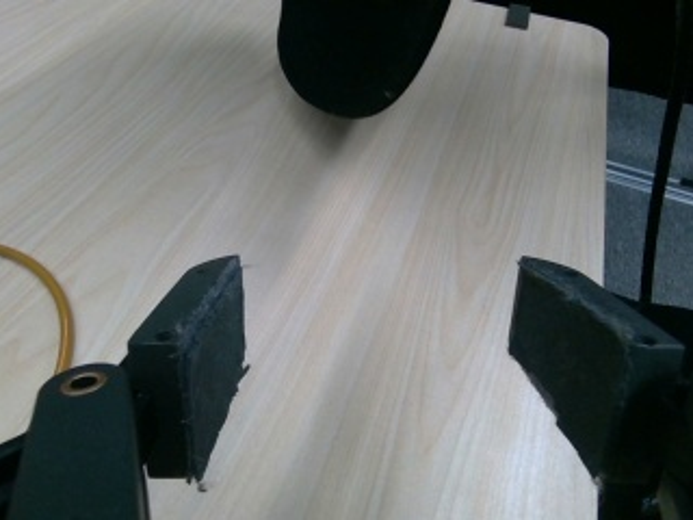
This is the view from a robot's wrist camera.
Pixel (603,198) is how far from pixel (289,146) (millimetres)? 204 millimetres
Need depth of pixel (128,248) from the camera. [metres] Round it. Estimated at 0.25 metres.
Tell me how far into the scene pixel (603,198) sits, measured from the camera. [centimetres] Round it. Pixel (603,198) sits about 30 centimetres away.
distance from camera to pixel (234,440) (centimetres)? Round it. About 19 centimetres from the camera.
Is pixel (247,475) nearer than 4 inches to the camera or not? No
